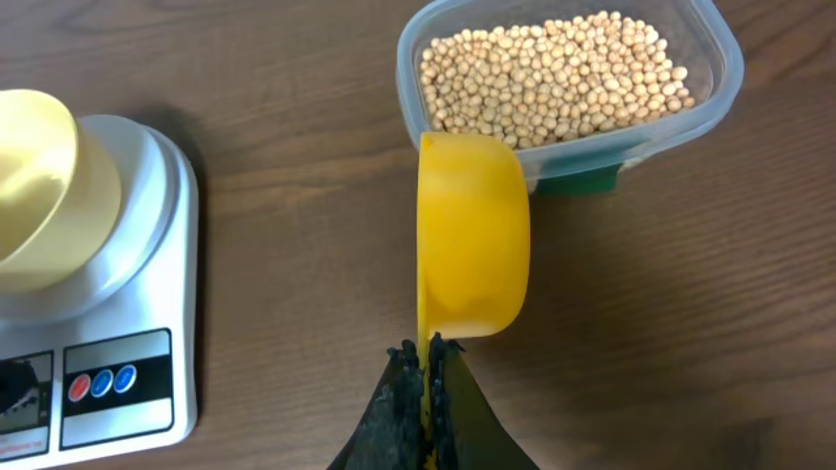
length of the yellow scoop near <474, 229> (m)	0.056
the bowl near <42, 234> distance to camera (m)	0.206
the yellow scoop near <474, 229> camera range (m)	0.107
